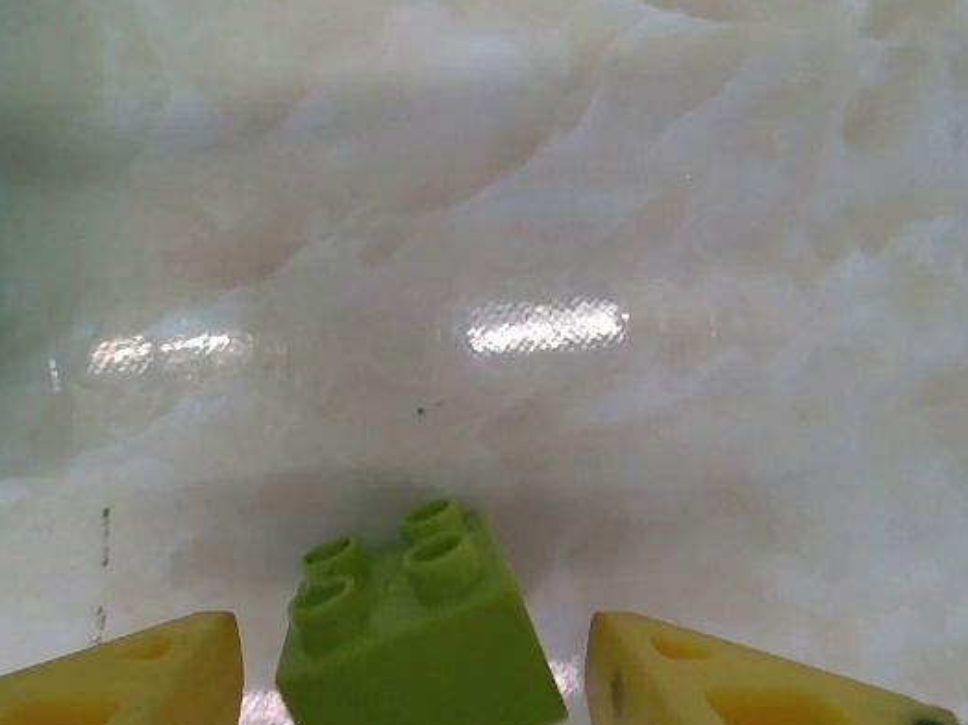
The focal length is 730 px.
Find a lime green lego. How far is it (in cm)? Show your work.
Pixel: (413, 663)
Opposite edges: (284, 696), (523, 601)
Apparent span = sqrt((523 - 284)**2 + (696 - 601)**2) = 257 px
Real span ~ 3.2 cm
Distance = focal length * real span / apparent span = 730 * 3.2 / 257 = 9.1 cm
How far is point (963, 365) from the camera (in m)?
0.119
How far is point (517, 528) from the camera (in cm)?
11.8
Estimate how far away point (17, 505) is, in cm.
11.3
